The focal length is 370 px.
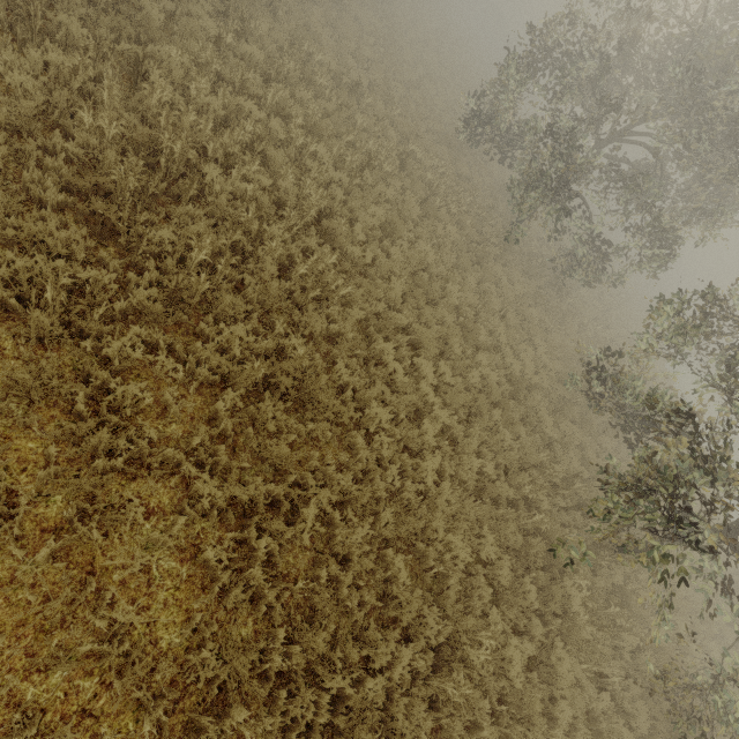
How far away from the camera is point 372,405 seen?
667 centimetres

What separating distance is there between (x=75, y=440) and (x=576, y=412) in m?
13.2

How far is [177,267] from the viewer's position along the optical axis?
601cm

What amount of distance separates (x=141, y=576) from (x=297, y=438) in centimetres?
259

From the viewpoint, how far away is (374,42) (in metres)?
17.2

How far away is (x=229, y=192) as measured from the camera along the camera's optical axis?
23.5 feet

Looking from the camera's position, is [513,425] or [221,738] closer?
[221,738]

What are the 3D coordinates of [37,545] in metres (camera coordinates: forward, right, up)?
(3.66, -3.29, -1.75)

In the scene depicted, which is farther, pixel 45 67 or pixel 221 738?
pixel 45 67

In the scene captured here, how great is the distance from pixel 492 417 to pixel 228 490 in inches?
278

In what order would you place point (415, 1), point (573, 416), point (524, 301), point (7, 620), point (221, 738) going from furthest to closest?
point (415, 1)
point (524, 301)
point (573, 416)
point (221, 738)
point (7, 620)

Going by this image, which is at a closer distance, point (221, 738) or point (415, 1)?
point (221, 738)

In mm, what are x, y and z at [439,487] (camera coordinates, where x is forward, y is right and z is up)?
(6969, 1318, -2232)

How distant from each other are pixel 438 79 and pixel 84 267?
82.2 ft

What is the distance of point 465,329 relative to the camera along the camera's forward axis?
1034 cm

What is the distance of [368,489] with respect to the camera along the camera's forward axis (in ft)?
20.1

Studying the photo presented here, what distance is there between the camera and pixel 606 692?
7.49 m

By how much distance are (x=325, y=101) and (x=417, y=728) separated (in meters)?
13.9

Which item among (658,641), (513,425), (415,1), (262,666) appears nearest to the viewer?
(262,666)

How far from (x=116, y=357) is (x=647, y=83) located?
20328 mm

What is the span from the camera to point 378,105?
543 inches

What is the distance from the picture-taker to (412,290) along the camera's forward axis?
33.2ft
